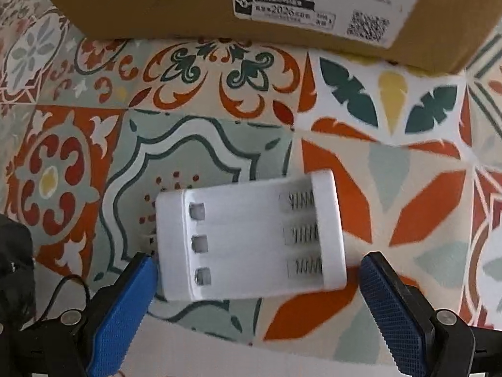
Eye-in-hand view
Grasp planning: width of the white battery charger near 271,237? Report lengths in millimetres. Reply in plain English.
The real width of the white battery charger near 271,237 is roughly 47 millimetres.

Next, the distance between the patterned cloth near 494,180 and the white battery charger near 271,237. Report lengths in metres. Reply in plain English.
The distance of the patterned cloth near 494,180 from the white battery charger near 271,237 is about 0.116 metres.

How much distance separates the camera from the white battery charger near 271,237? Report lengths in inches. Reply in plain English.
In this image, the depth of the white battery charger near 271,237 is roughly 4.6 inches.

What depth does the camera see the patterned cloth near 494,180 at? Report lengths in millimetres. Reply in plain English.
The camera sees the patterned cloth near 494,180 at a depth of 116 millimetres.

